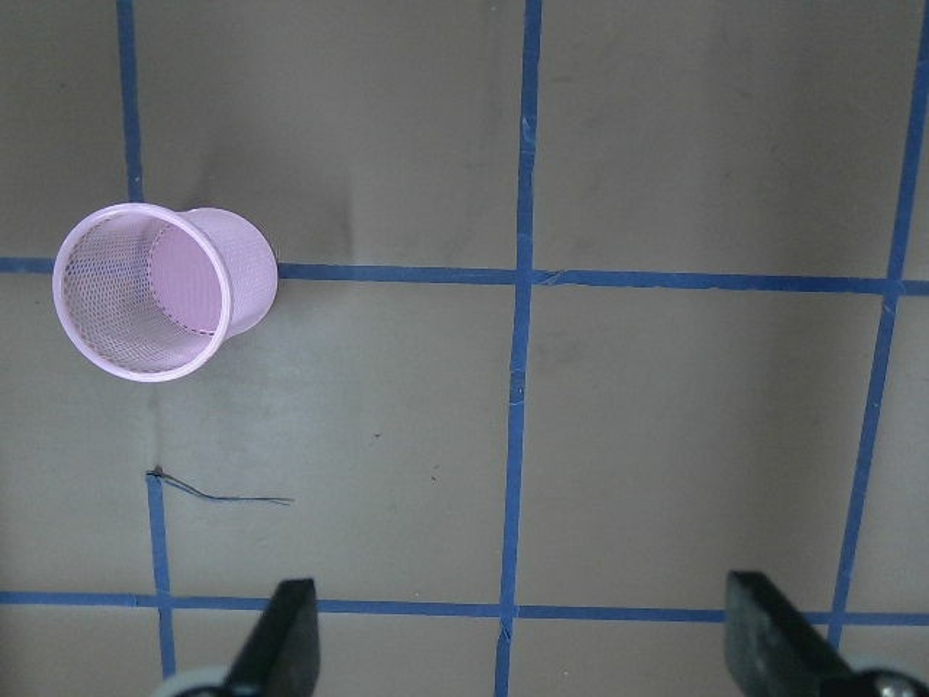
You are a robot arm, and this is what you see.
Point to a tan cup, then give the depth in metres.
not in frame
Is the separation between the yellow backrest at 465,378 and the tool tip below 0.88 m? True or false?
not in the image
